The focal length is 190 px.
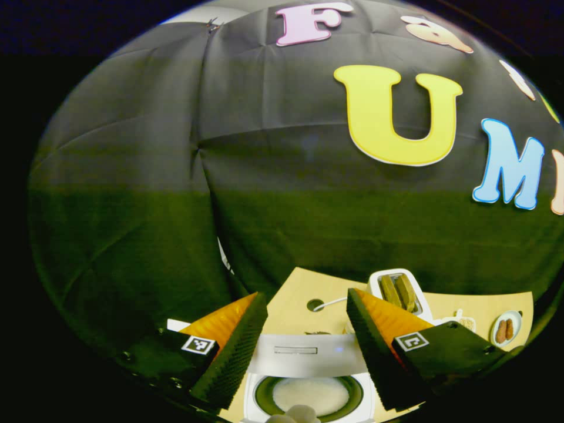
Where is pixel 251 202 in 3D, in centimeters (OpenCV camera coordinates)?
(-11.1, -3.4, 66.5)

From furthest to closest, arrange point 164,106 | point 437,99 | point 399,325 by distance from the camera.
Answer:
1. point 164,106
2. point 437,99
3. point 399,325

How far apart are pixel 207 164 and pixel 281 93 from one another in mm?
391

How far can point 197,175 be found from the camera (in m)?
0.657

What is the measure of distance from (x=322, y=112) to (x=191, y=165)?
500 mm

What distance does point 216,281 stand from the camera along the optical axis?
791 mm

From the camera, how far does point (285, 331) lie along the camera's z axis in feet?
1.512

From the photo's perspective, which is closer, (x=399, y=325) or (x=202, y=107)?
(x=399, y=325)

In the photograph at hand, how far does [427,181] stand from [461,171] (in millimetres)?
122

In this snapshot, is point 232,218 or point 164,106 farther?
point 232,218

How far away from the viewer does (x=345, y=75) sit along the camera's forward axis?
0.351m

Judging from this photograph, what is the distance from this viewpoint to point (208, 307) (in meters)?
0.752

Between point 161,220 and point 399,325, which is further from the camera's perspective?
point 161,220

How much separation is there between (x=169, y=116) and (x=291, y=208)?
23.14 inches

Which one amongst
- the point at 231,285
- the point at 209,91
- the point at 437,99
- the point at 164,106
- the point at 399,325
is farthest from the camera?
the point at 231,285

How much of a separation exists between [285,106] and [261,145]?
0.156 m

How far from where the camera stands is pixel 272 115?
0.492m

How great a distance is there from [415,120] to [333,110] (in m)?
0.225

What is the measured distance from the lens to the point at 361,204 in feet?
1.707

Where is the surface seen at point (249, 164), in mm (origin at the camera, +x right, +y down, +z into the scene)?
(-109, -173, 592)

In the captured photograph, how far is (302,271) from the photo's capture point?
712 millimetres

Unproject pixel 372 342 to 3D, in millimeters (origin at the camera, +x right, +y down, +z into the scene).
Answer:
(46, 80, 68)

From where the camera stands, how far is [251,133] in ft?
1.767
